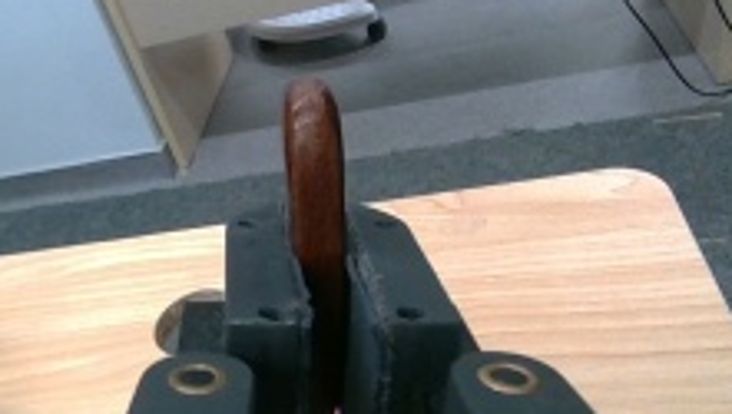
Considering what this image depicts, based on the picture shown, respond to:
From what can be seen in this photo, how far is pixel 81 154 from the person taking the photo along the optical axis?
1.655m

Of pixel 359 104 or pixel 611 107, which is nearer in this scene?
pixel 611 107

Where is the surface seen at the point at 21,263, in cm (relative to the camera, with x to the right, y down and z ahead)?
(-23.7, 3.9, 46.6)

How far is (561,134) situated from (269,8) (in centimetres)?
61.7

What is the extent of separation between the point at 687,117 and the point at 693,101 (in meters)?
0.051

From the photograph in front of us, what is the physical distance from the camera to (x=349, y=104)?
1.728 metres

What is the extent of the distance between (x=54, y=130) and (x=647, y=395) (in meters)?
1.584

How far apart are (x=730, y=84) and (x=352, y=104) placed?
2.471 feet

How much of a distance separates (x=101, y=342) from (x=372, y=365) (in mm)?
345

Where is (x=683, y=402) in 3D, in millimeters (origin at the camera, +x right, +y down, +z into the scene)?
(120, 75, 296)

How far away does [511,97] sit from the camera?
1.591 metres

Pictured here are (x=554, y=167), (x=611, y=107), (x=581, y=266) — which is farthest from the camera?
(x=611, y=107)

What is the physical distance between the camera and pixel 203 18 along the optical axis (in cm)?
144.5

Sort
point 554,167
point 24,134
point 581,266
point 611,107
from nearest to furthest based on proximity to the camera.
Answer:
point 581,266 < point 554,167 < point 611,107 < point 24,134

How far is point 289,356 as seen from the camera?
7.8 centimetres

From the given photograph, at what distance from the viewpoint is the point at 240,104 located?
1858 mm

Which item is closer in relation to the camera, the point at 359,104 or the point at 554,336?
the point at 554,336

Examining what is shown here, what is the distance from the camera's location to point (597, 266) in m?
0.361

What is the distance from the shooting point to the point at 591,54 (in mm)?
1663

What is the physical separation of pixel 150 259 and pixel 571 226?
244 millimetres

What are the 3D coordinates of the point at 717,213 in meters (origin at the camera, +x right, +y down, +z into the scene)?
(0.541, 0.011, 1.227)

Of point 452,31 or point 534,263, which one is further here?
point 452,31

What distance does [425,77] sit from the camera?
5.703ft
